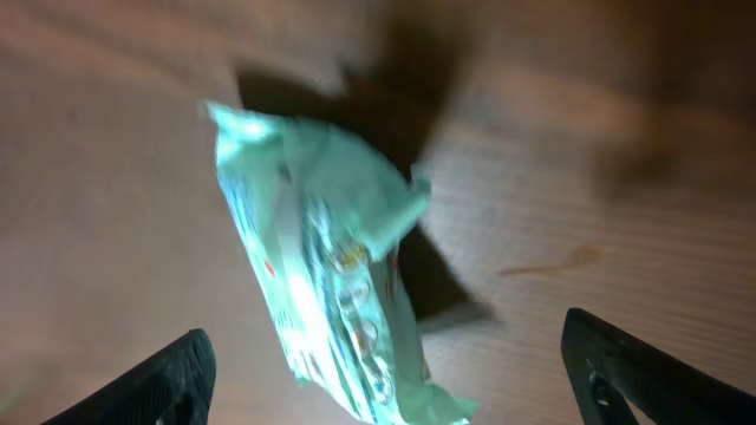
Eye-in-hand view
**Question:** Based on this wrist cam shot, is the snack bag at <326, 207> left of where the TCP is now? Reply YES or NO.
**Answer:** YES.

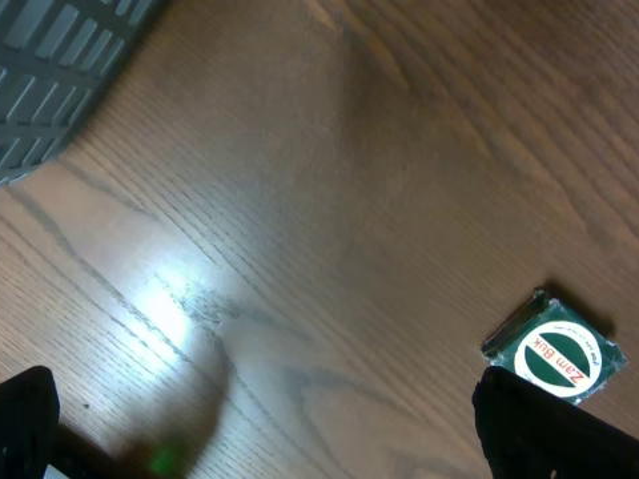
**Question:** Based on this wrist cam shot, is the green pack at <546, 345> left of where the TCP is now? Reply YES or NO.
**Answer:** NO.

